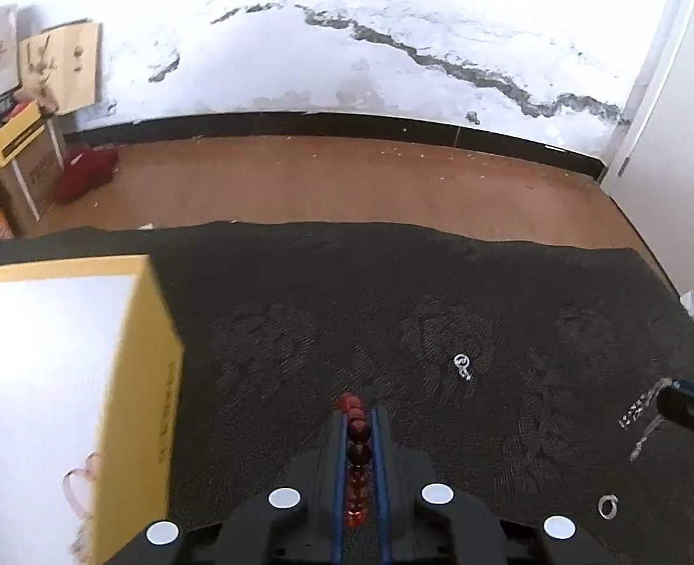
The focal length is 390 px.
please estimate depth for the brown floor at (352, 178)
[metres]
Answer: roughly 1.309 m
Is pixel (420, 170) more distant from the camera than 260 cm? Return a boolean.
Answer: false
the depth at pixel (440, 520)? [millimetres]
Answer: roughly 65 mm
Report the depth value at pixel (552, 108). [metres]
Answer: roughly 1.410 m
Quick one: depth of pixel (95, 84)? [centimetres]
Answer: roughly 110.5 cm
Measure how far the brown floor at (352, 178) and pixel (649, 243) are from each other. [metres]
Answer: roughly 1.303 m
